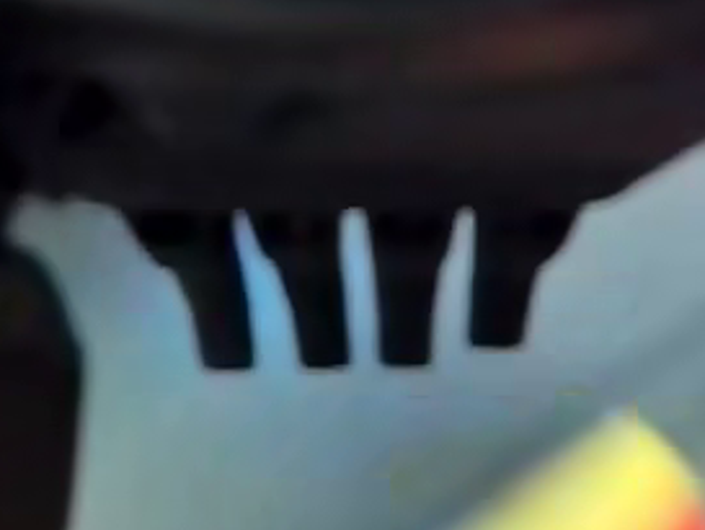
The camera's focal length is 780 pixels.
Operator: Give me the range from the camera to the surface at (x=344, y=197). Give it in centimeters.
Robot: Roughly 7.6 cm.
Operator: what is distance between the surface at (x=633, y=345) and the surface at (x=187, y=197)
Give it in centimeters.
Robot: It's about 20.7 cm.
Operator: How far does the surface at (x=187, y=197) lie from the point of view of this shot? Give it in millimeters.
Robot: 76 mm or so.
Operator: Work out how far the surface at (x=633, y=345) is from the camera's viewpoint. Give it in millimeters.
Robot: Maybe 249 mm.
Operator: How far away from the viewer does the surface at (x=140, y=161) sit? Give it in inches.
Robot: I'd say 2.8 in.
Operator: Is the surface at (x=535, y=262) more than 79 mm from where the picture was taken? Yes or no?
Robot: yes
